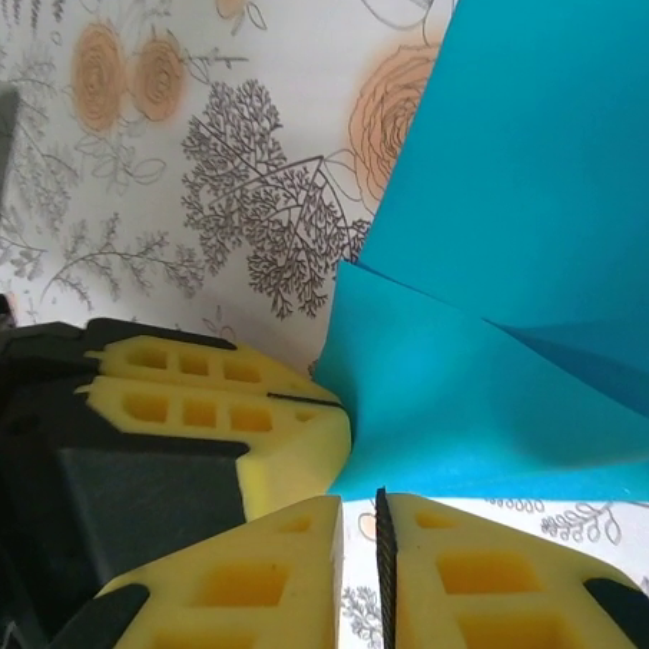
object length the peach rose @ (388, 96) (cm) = 3.3
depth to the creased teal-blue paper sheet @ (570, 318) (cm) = 11.2
